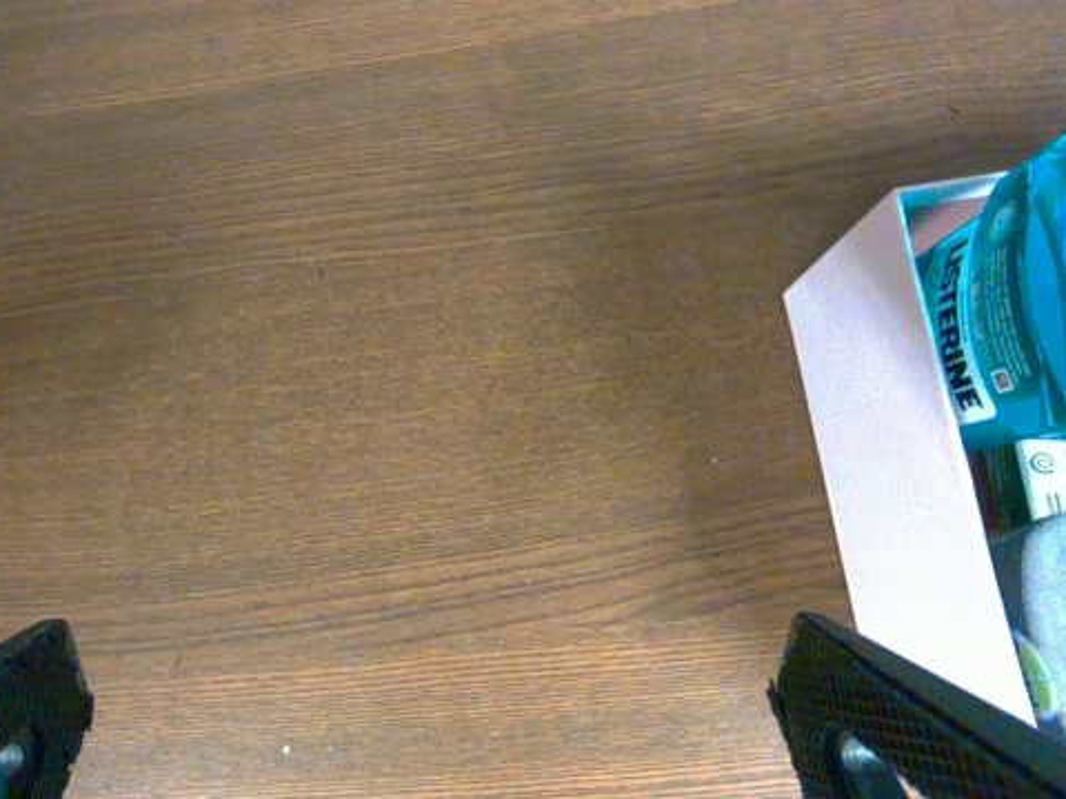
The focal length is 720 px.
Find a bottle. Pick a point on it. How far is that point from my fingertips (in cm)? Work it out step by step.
Where the fingertips would meet: pixel (430, 656), depth ~ 9.5 cm
Bottle: pixel (1036, 276), depth ~ 17.9 cm
Ahead = object depth - fingertip depth = 17.9 - 9.5 = 8.4 cm
Right of the fingertips ~ 15.2 cm
Down from the fingertips ~ -6.5 cm
Straight-line distance = sqrt(ahead**2 + right**2 + down**2) = sqrt(8.4**2 + 15.2**2 + (-6.5)**2) = 18.5 cm
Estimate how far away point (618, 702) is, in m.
0.29
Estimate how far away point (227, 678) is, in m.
0.30
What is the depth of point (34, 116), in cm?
37.5
